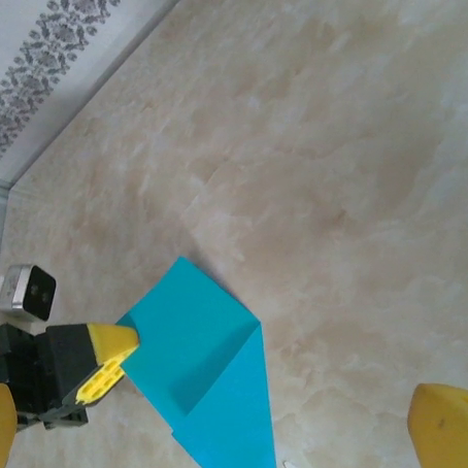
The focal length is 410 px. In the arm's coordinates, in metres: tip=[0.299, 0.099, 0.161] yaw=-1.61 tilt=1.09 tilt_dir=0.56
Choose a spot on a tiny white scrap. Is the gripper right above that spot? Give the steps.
Tiny white scrap: at (293, 467)
Spot straight below the gripper: (449, 404)
Offset right in the image ≈ -0.093 m
Offset up in the image ≈ -0.034 m
Image right, in the arm's axes = (cos(yaw), sin(yaw)) = (cos(-1.61), sin(-1.61)) = (-0.039, -0.999)
Image up, in the arm's axes = (-sin(yaw), cos(yaw)) = (0.999, -0.039)
Move = offset right × image right + offset up × image up = -0.093 × (-0.039, -0.999) + (-0.034) × (0.999, -0.039) = (-0.030, 0.094) m
Target = tip + move = (0.299, 0.099) + (-0.030, 0.094) = (0.269, 0.193) m
Distance to move = √((-0.030)² + 0.094²) = 0.099 m
Lined up (within 0.02 m)? 0.099 ≥ 0.02, so no
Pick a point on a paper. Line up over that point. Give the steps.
Paper: at (215, 356)
Spot straight below the gripper: (449, 404)
Offset right in the image ≈ -0.143 m
Offset up in the image ≈ 0.035 m
Image right, in the arm's axes = (cos(yaw), sin(yaw)) = (cos(-1.61), sin(-1.61)) = (-0.039, -0.999)
Image up, in the arm's axes = (-sin(yaw), cos(yaw)) = (0.999, -0.039)
Move = offset right × image right + offset up × image up = -0.143 × (-0.039, -0.999) + 0.035 × (0.999, -0.039) = (0.041, 0.141) m
Target = tip + move = (0.299, 0.099) + (0.041, 0.141) = (0.340, 0.240) m
Distance to move = √(0.041² + 0.141²) = 0.147 m
Lined up to begin with (within 0.02 m)? 0.147 ≥ 0.02, so no
